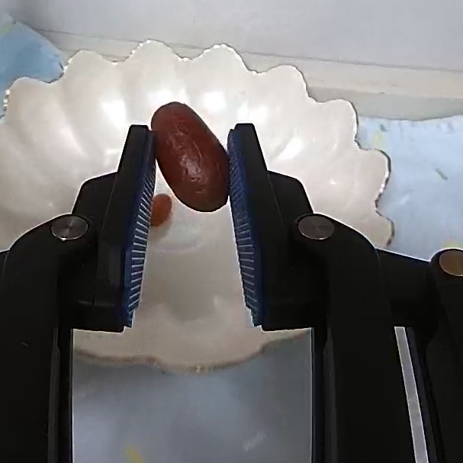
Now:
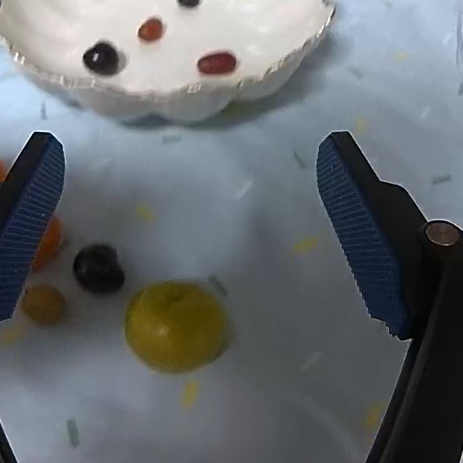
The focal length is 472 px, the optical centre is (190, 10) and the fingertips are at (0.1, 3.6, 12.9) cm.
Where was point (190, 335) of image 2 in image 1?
out of view
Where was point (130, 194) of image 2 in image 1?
[114, 438]
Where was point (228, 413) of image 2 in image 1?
out of view
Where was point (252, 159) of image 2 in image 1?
[268, 399]
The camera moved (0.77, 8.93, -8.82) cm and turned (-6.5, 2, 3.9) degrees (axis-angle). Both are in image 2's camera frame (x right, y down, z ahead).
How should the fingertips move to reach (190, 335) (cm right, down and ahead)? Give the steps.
Same point in image 1: out of view, so can't triangulate
Depth ≈ 17.0 cm
Right of the camera ≈ 0.0 cm
Down from the camera ≈ 14.1 cm
Offset = (right, down, depth) - fingertips = (0.0, 14.1, 17.0) - (0.1, 3.6, 12.9) = (-0.1, 10.5, 4.1) cm
Is that point where the fingertips would close? no
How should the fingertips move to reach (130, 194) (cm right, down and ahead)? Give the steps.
Same point in image 1: (114, 438)
Lens distortion: too large to triangulate
Depth ≈ 28.1 cm
Right of the camera ≈ -3.8 cm
Down from the camera ≈ 11.7 cm
Offset = (right, down, depth) - fingertips = (-3.8, 11.7, 28.1) - (0.1, 3.6, 12.9) = (-3.9, 8.1, 15.2) cm
Is that point where the fingertips would close? no
